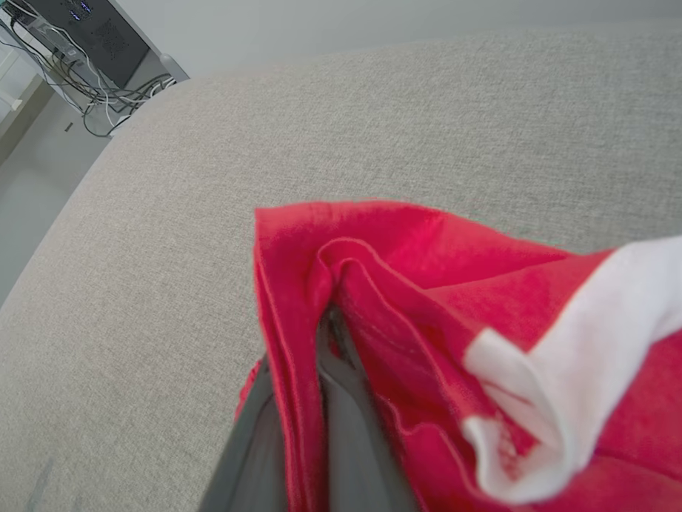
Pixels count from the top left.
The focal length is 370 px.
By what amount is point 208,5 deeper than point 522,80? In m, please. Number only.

0.400

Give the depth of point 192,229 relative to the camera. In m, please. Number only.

0.271

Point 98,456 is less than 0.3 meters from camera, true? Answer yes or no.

yes

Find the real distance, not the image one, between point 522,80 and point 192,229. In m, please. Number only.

0.243

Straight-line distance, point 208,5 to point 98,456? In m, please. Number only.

0.723

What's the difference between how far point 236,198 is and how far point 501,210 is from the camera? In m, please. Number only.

0.086

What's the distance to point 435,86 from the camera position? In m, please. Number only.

0.250

